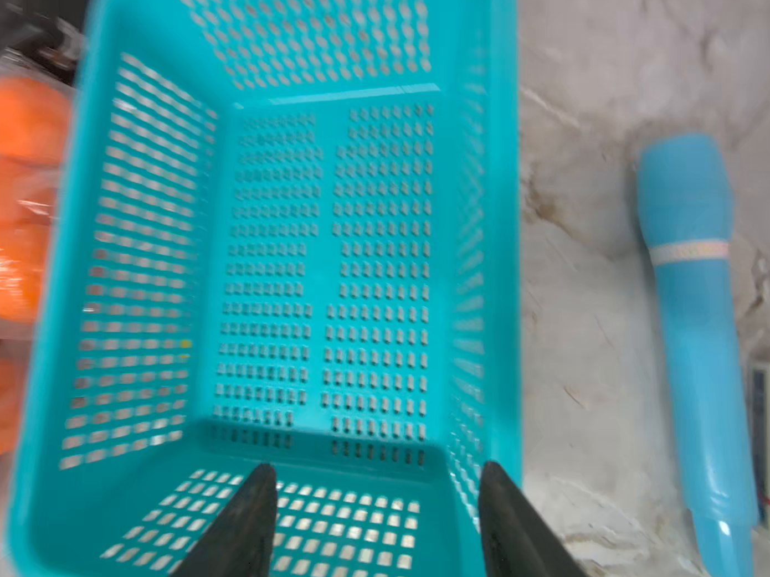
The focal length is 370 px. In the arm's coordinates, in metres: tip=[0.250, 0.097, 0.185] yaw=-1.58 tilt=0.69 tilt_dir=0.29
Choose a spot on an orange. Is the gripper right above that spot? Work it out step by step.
Orange: pixel (21, 112)
Going straight down, the gripper lands at: (437, 397)
Offset right in the picture ~ -0.335 m
Offset up in the picture ~ 0.208 m
Picture right, in the arm's axes = (cos(yaw), sin(yaw)) = (cos(-1.58), sin(-1.58)) = (-0.009, -1.000)
Picture up, in the arm's axes = (-sin(yaw), cos(yaw)) = (1.000, -0.009)
Move = offset right * picture right + offset up * picture up = -0.335 * (-0.009, -1.000) + 0.208 * (1.000, -0.009) = (0.211, 0.333) m
Target = tip + move = (0.250, 0.097) + (0.211, 0.333) = (0.461, 0.430) m
Length of the move = sqrt(0.211**2 + 0.333**2) = 0.394 m
Lined up (within 0.02 m)? 0.394 >= 0.02, so no
